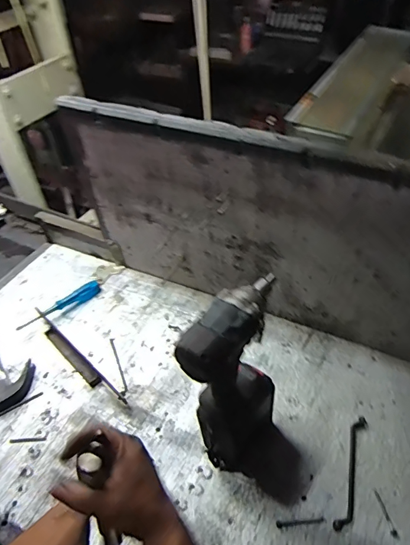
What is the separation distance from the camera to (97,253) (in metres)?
1.086

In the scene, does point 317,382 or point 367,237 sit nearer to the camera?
point 367,237

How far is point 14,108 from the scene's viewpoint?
1254mm

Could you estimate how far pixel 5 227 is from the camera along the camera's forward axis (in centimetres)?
128.0

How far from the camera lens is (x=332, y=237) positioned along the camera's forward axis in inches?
27.66

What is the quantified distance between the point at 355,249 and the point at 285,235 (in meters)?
0.123

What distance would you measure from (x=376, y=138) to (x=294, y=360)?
534mm

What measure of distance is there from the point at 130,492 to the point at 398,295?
0.533 metres

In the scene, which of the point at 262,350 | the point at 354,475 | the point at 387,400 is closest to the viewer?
the point at 354,475

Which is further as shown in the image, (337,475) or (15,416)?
(15,416)

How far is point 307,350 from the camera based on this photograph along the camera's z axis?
33.16 inches

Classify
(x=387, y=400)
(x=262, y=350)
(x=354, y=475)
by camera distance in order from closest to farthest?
(x=354, y=475) < (x=387, y=400) < (x=262, y=350)

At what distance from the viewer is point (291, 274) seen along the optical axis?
0.805 meters

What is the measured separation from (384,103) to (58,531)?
1118 mm

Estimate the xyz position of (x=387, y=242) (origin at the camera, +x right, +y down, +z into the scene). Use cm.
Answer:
(28.6, -4.7, 65.1)

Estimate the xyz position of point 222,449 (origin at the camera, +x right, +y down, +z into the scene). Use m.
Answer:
(0.028, 0.284, 0.663)

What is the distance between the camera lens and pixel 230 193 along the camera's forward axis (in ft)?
2.427

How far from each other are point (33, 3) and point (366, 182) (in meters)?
1.193

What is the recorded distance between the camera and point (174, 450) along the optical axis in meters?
0.717

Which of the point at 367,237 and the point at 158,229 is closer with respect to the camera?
the point at 367,237

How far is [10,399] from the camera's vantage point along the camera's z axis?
801 mm

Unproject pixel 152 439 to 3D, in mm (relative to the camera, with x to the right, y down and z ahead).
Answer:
(-92, 293, 737)

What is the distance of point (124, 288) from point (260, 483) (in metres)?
0.544
